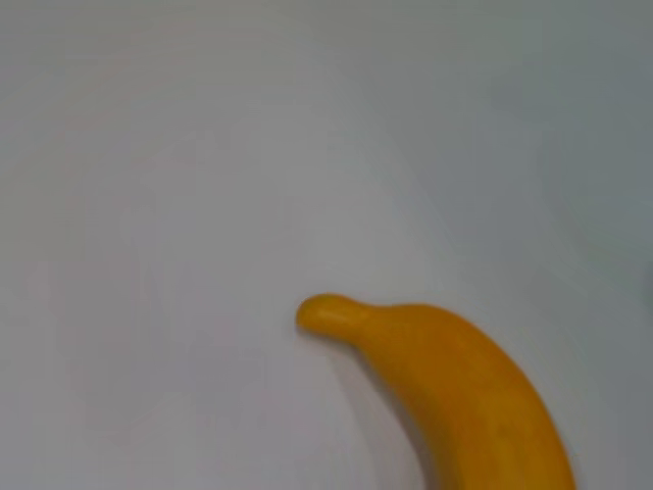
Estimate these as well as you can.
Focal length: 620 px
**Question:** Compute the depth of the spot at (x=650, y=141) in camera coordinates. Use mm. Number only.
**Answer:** 299

